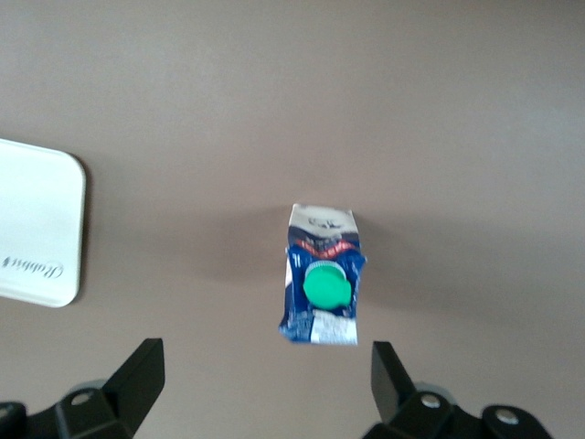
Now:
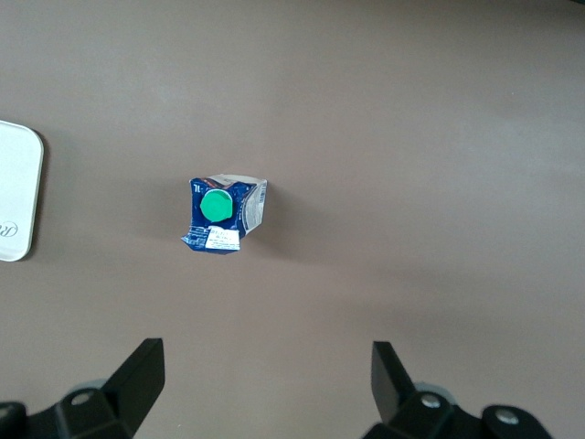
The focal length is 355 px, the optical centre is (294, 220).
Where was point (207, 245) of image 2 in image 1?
[313, 338]
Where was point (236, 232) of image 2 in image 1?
[352, 321]
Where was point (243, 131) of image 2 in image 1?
[324, 150]
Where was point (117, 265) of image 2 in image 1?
[175, 309]
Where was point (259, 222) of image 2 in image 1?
hidden
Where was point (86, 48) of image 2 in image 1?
[128, 53]
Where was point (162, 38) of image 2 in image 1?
[220, 36]
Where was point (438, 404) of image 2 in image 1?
on the gripper
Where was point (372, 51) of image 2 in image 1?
[497, 41]
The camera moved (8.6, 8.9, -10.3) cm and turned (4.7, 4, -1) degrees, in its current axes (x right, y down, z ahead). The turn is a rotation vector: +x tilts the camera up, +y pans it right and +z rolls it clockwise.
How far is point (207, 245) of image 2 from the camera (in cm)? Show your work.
Match in image 1: (313, 338)
Lens distortion: small
With the camera's turn undone = (313, 338) rotated by (-4.7, -4, 1) degrees = (286, 371)
Shift in y = 371 - 245 = 126 px
Pixels from centre = 371 - 220 = 151 px
Depth = (focal length * move down - pixels from centre * move ahead) / shift = (355 * 8.9 - 151 * (-10.3)) / 126 = (3159.5 - (-1555.3)) / 126 = 4714.8 / 126 = 37.4 cm
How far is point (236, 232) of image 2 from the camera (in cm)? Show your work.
Match in image 1: (352, 321)
Lens distortion: small
With the camera's turn undone = (352, 321) rotated by (-4.7, -4, 1) degrees = (326, 353)
Shift in y = 353 - 232 = 121 px
Pixels from centre = 353 - 220 = 133 px
Depth = (focal length * move down - pixels from centre * move ahead) / shift = (355 * 8.9 - 133 * (-10.3)) / 121 = (3159.5 - (-1369.9)) / 121 = 4529.4 / 121 = 37.4 cm
